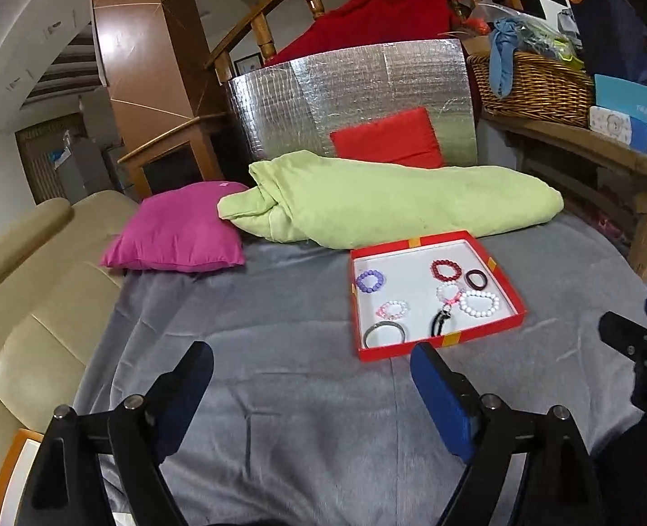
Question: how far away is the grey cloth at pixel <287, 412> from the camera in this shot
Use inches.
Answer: It's about 13.3 inches away.

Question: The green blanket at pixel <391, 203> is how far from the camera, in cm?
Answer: 58.5 centimetres.

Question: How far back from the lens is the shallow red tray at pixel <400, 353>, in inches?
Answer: That's 14.7 inches.

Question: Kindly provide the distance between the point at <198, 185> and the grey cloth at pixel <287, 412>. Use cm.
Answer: My estimate is 73.5 centimetres.

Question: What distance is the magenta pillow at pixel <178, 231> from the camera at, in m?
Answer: Estimated at 0.638 metres.

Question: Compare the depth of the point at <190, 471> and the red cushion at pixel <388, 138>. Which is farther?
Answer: The red cushion at pixel <388, 138> lies farther out.

